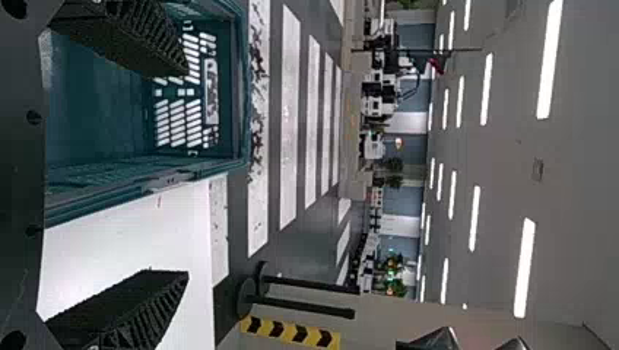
Would the surface at (78,99) be farther from the viewpoint than the surface at (460,188)? Yes or no?
Answer:
no
Does the surface at (591,201) or the surface at (454,288) sit farther from the camera?
Answer:
the surface at (454,288)
depth check: the surface at (463,131) beyond the surface at (114,133)? Yes or no?
Answer:
yes
What's the 3D distance the surface at (463,131) to the surface at (454,288)? Roughly is fine.
Answer:
around 3.6 m
In this picture, how far from the camera is the surface at (459,274)? Roughly is fine.
Answer:
around 6.8 m
